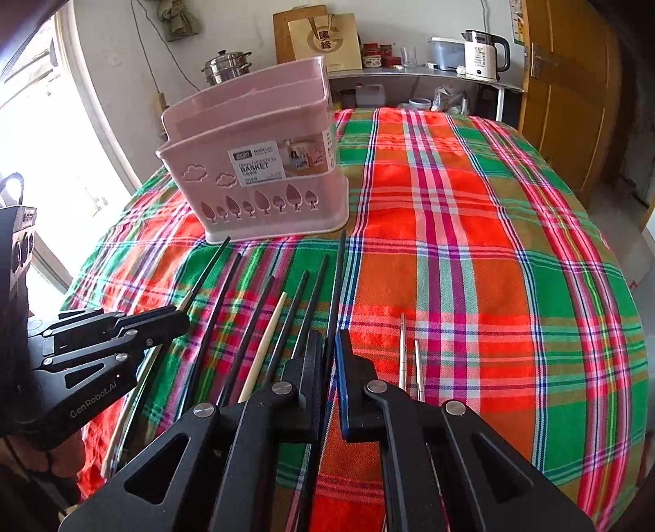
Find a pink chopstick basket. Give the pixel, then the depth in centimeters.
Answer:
[254, 176], 17.9 centimeters

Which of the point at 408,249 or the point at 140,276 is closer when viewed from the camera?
the point at 408,249

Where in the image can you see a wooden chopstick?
(266, 340)

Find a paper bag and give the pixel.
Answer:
(328, 41)

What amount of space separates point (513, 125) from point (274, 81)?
1.224m

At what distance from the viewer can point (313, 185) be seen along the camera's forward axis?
18.5 cm

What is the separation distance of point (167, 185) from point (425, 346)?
46.3cm

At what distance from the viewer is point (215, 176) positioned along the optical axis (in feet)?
0.584

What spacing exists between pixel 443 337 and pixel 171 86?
1.755 meters

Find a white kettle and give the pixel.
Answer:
(483, 55)

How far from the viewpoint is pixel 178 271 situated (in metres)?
0.217

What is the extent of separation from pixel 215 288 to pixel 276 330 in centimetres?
7.2

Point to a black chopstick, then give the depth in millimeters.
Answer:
(338, 287), 174 millimeters

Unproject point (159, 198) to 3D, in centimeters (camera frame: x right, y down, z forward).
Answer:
(-27.8, -12.8, 34.2)

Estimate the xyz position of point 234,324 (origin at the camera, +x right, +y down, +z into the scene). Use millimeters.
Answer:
(-66, 36, 171)

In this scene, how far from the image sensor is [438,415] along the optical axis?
67 millimetres

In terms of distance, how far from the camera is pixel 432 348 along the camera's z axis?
13.7 centimetres

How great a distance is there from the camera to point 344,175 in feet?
0.863

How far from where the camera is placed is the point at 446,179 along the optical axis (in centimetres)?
23.6

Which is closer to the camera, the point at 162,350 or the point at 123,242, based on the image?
the point at 162,350

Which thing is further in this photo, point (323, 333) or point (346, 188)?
point (346, 188)

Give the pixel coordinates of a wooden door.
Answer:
(569, 102)

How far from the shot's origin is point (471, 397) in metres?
0.113
